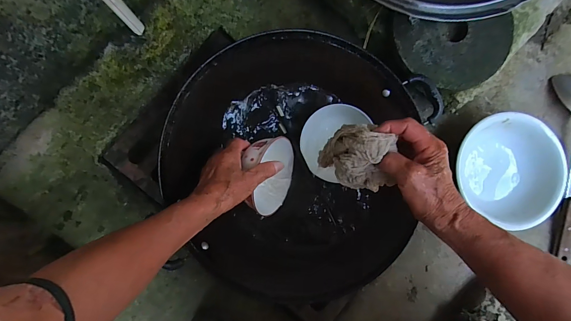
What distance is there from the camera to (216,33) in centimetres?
55.4

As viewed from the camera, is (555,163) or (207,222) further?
(555,163)

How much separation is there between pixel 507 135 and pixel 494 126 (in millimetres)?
42

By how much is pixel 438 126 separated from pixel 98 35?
0.614m

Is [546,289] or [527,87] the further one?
[527,87]

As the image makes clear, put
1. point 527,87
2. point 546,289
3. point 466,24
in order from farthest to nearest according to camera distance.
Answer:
point 527,87 > point 466,24 > point 546,289

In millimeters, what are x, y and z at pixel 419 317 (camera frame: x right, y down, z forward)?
(249, 292, 554)

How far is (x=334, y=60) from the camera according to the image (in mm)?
476

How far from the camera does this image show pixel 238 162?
0.407 meters

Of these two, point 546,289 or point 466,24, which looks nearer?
point 546,289

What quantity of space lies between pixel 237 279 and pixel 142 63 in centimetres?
39.9

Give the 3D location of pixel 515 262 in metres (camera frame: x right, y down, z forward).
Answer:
(0.209, 0.093, 0.269)

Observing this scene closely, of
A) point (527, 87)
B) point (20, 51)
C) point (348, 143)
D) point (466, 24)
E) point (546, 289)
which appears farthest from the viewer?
point (527, 87)

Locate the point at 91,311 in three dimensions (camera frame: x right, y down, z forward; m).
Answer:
(-0.163, 0.127, 0.255)

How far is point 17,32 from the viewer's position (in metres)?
0.394

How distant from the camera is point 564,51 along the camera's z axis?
23.54 inches

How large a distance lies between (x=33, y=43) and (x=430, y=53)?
0.582 m

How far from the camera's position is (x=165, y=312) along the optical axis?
52.7 cm

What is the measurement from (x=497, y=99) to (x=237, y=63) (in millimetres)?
503

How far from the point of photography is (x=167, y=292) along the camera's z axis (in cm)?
53.1

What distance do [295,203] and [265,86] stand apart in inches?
8.06

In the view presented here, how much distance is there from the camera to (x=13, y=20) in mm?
378

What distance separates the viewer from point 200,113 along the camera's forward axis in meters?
0.456
